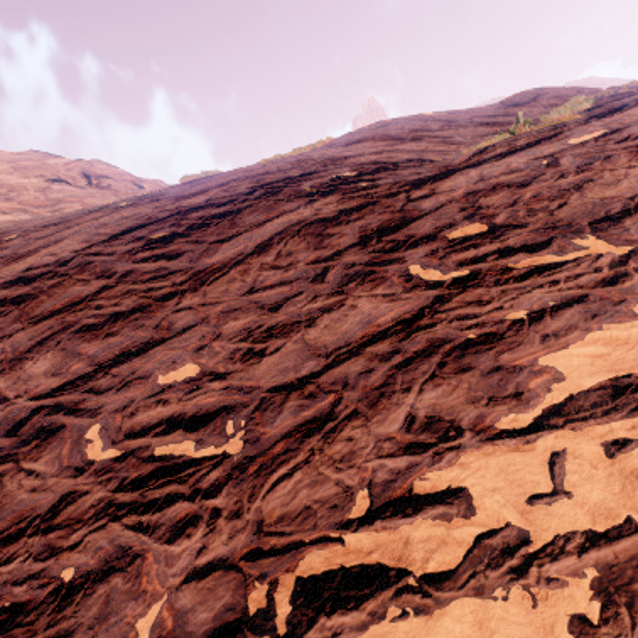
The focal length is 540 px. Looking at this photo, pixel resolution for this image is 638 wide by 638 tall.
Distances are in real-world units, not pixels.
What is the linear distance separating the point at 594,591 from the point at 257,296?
4.36 metres

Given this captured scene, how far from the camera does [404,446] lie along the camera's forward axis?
2.81 metres

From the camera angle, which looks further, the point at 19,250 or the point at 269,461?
the point at 19,250

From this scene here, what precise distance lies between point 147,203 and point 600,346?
30.2 ft

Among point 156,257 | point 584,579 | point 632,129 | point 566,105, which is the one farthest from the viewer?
point 566,105

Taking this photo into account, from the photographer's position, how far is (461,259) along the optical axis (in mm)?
4745

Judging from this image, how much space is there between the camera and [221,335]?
5178 millimetres

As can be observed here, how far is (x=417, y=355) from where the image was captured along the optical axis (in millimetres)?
3600

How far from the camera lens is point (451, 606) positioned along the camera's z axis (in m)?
1.83

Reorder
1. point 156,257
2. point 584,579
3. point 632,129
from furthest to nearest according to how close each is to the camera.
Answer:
1. point 156,257
2. point 632,129
3. point 584,579

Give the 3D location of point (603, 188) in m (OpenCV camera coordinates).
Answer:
(2.76, -1.27, 4.99)

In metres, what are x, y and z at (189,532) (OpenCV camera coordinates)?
(-0.66, 1.10, 2.97)

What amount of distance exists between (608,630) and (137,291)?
6.18 m

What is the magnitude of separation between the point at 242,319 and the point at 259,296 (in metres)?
0.39

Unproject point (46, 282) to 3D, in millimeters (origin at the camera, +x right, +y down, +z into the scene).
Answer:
(-3922, -560, 8053)

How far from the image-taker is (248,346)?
4779mm

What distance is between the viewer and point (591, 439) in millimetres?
2310

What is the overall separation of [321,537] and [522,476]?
91 cm

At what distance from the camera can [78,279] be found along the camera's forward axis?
25.5ft

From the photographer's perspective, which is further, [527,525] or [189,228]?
[189,228]

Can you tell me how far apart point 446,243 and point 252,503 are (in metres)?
3.19

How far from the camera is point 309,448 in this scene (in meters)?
3.16

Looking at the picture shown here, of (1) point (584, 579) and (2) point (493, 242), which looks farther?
(2) point (493, 242)
